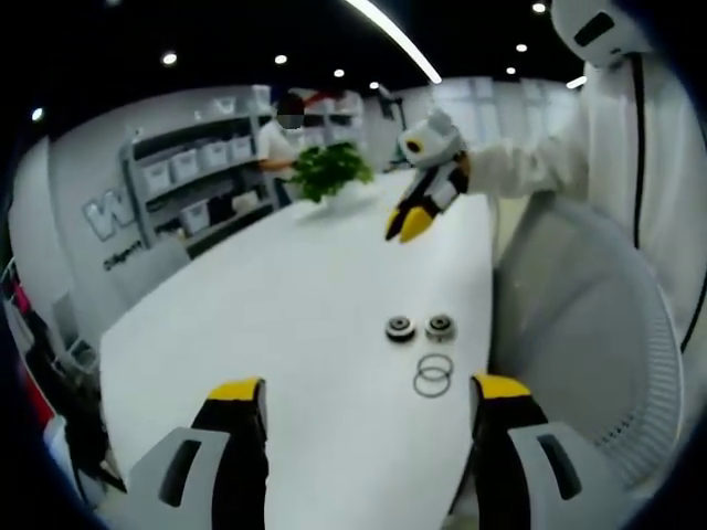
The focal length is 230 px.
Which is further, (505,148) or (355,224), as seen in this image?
(355,224)

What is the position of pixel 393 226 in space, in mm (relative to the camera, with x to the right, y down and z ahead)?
(44, -59, 314)

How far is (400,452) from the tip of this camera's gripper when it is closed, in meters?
0.146

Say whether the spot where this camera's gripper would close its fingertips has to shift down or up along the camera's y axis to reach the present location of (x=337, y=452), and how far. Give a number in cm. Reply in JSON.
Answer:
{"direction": "down", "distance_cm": 13.4}

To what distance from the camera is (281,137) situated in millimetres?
1557

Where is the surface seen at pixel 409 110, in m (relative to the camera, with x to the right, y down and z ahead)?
(1.066, -3.586, 4.310)

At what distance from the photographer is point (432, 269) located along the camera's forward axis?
46.2cm

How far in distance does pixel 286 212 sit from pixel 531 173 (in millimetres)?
1218

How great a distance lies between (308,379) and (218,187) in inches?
112.84

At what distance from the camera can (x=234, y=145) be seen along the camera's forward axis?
1.867m

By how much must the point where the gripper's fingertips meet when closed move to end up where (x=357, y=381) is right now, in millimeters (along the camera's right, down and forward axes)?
(-9, 82, 159)

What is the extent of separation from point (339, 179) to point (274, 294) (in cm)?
57.8

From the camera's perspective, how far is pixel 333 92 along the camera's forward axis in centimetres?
343.4

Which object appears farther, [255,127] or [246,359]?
[255,127]

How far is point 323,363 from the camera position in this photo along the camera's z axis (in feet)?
1.017

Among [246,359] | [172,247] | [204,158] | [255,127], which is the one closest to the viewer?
[246,359]

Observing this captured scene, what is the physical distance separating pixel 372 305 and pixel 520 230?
0.305 metres

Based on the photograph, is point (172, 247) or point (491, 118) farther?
point (491, 118)

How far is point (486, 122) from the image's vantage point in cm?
367.2

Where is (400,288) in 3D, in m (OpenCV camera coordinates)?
(0.071, 0.034, 0.429)

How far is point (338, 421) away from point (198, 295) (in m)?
0.592

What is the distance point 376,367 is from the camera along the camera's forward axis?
0.289 m

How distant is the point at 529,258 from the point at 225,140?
10.067 feet

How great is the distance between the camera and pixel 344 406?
0.244m

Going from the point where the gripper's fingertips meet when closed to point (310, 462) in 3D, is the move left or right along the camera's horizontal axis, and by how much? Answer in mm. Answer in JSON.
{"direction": "left", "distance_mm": 58}

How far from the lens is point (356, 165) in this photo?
87.1 centimetres

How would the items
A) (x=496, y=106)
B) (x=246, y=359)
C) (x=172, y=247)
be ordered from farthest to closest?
(x=496, y=106) → (x=172, y=247) → (x=246, y=359)
